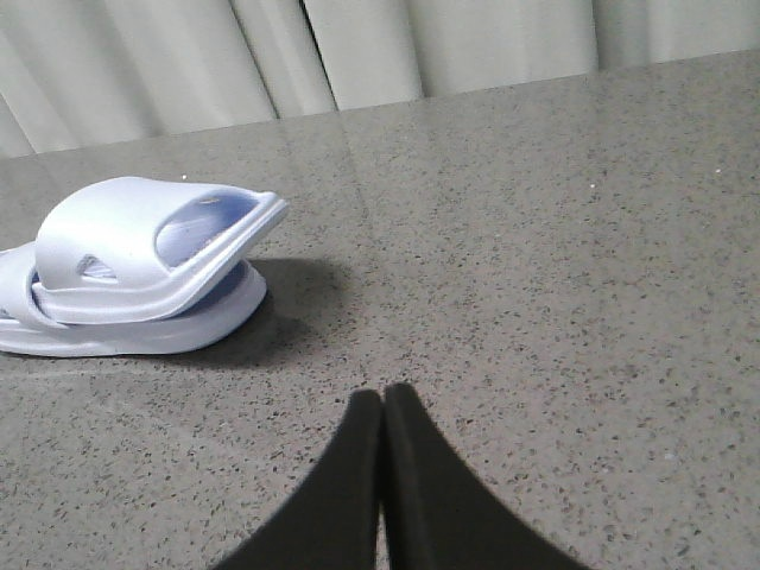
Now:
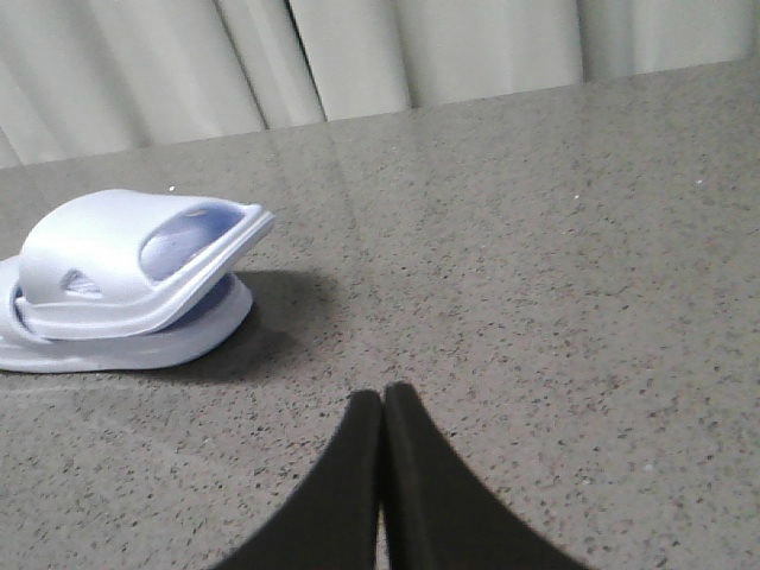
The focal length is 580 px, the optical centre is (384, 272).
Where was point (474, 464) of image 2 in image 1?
[490, 452]
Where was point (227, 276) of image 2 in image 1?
[241, 263]
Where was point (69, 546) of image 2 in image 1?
[86, 529]
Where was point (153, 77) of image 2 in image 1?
[165, 66]
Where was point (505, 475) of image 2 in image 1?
[522, 462]
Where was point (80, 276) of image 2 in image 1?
[96, 261]
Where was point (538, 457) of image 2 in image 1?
[556, 445]
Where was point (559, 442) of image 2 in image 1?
[578, 430]
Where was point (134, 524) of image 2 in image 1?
[153, 505]
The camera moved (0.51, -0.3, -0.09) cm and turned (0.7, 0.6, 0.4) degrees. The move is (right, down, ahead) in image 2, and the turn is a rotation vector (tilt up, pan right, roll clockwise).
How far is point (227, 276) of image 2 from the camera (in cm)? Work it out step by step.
Same point in image 1: (241, 263)
Lens distortion: small
Corrected for the turn = (241, 263) rotated by (-0.7, -0.6, -0.4) degrees = (235, 271)
Shift in x = 235 - 227 = 8 px, too small to triangulate
Depth by eye ≈ 34.4 cm
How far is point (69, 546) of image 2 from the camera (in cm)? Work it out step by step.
Same point in image 1: (86, 529)
Lens distortion: small
Corrected for the turn = (86, 529) rotated by (-0.7, -0.6, -0.4) degrees = (78, 541)
Shift in x = 78 - 69 = 9 px, too small to triangulate
Depth by eye ≈ 26.0 cm
